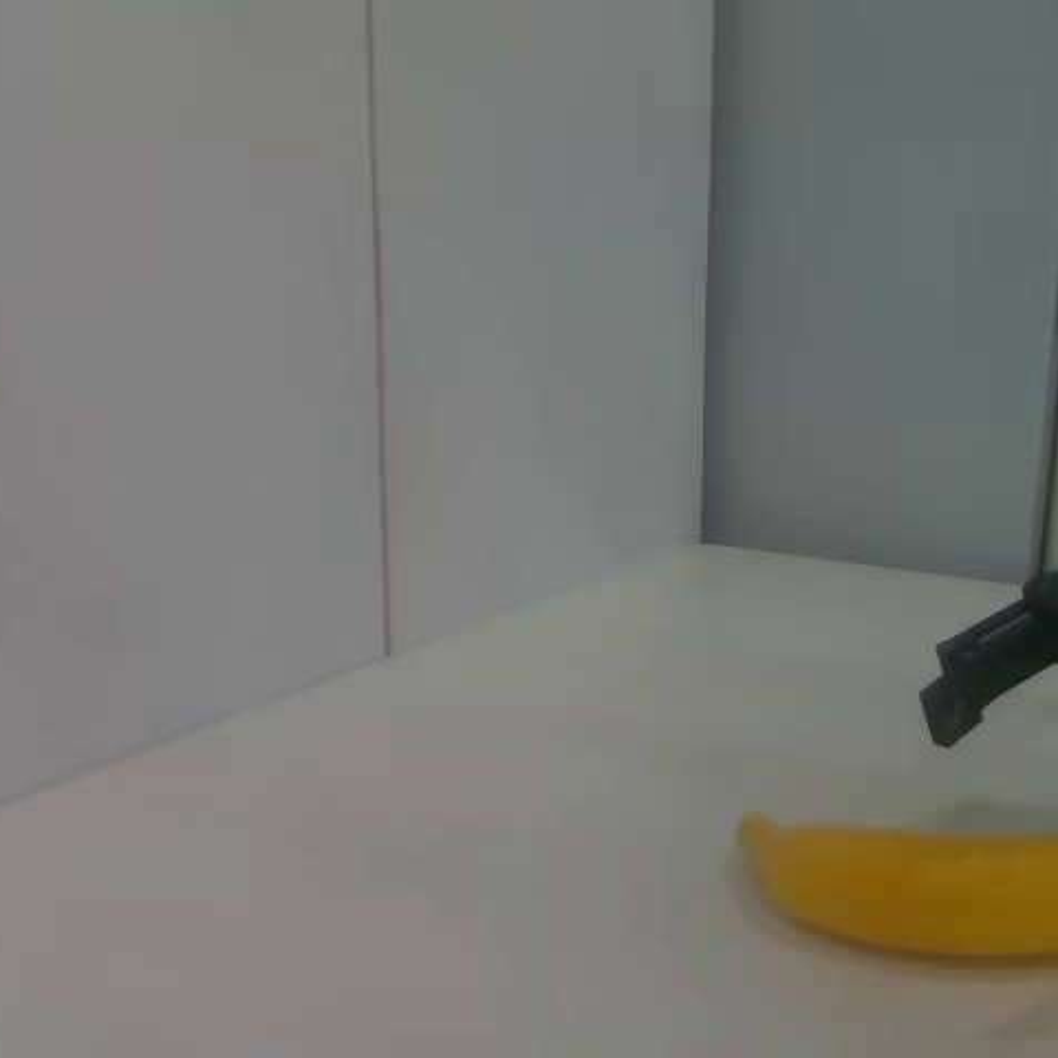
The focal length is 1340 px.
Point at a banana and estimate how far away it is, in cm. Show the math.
Position in the image: (931, 893)
Edges: (986, 955), (988, 836)
Apparent size = √((988 − 986)² + (955 − 836)²) = 119 px
Physical size ≈ 3.7 cm
Distance from the camera = focal length × physical size ÷ apparent size = 1340 × 3.7 ÷ 119 = 41.7 cm
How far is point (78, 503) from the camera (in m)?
0.552
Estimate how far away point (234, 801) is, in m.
0.543
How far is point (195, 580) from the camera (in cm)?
60.9
